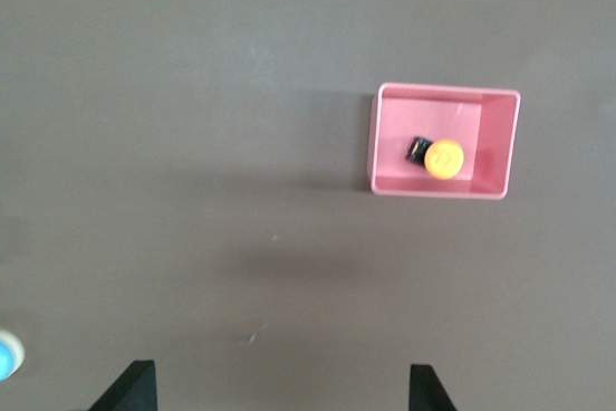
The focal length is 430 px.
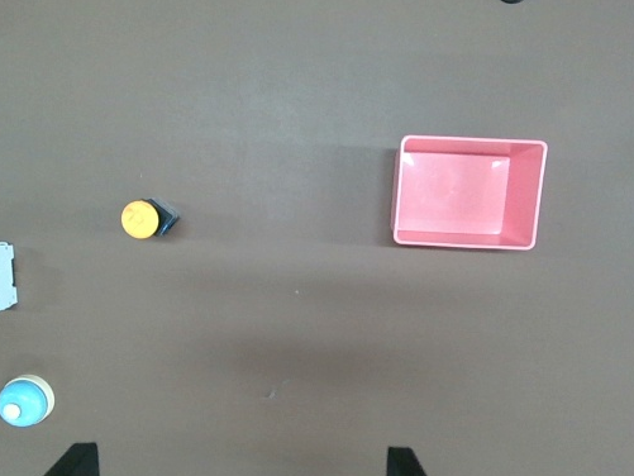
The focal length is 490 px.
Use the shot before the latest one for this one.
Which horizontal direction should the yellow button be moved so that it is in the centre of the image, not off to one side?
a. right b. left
b
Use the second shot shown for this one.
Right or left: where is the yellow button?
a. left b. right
a
